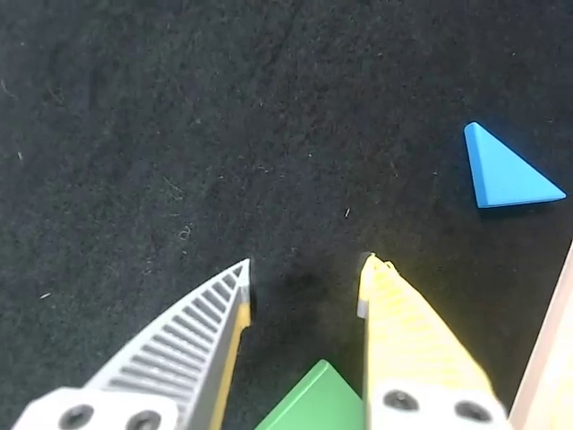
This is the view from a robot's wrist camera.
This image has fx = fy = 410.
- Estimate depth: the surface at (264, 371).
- around 15 centimeters
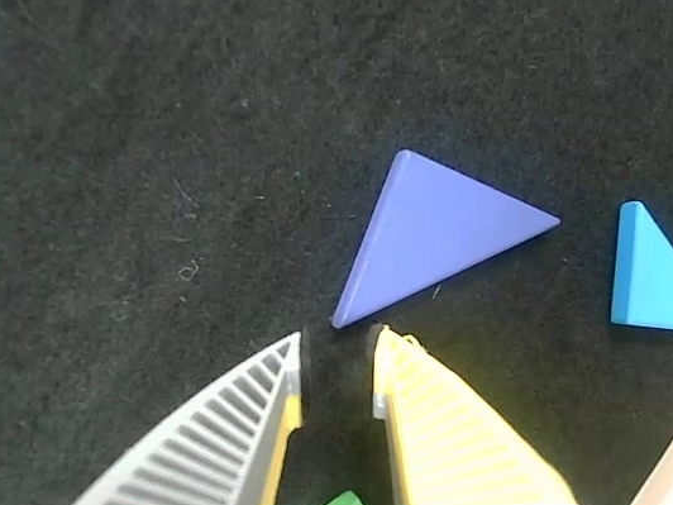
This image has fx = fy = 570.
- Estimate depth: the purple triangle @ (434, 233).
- around 15 centimeters
